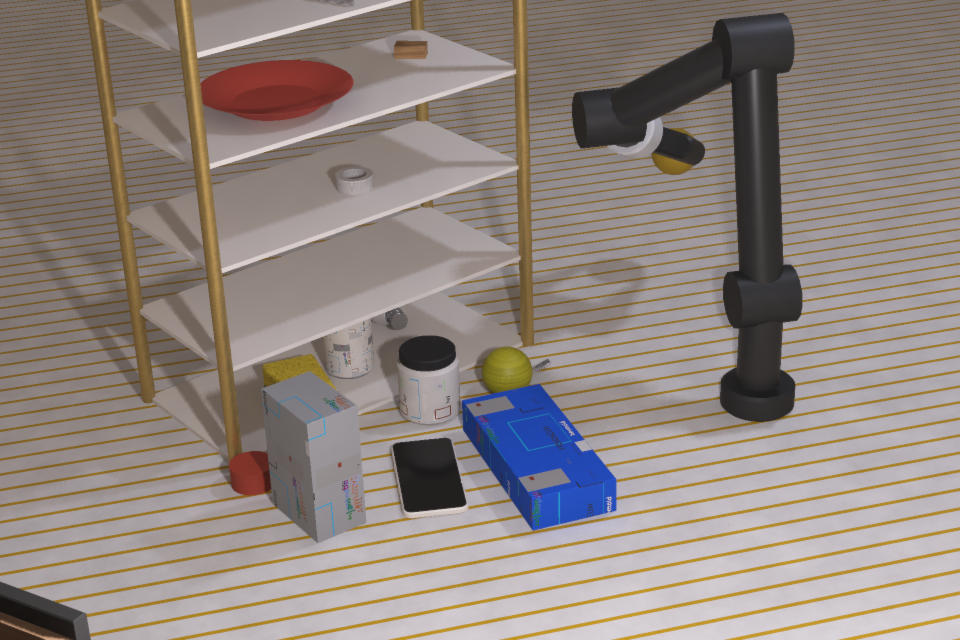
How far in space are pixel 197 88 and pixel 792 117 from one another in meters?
1.498

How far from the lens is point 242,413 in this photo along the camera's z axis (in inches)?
88.47

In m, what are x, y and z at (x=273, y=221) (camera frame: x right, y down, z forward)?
(-0.255, -0.122, 2.137)

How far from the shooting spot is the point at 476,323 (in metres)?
2.446

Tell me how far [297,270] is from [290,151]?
0.779 metres

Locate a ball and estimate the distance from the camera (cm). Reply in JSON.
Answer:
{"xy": [506, 370], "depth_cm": 223.2}

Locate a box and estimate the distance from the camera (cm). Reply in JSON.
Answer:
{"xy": [539, 457], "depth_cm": 205.7}

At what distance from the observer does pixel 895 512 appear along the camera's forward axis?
6.600 ft

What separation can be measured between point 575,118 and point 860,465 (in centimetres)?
56.2

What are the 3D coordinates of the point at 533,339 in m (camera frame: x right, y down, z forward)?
(0.074, 0.027, 2.395)

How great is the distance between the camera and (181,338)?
2155 mm

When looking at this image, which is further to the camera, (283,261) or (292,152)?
(292,152)

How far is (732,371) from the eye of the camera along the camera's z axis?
2.244 m

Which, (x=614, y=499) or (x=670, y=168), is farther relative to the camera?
(x=670, y=168)

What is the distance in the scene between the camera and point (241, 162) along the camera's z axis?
3.016 metres

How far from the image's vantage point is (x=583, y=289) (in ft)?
8.341

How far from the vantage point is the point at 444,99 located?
3.257 m

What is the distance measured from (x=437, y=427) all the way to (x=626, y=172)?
0.862 metres
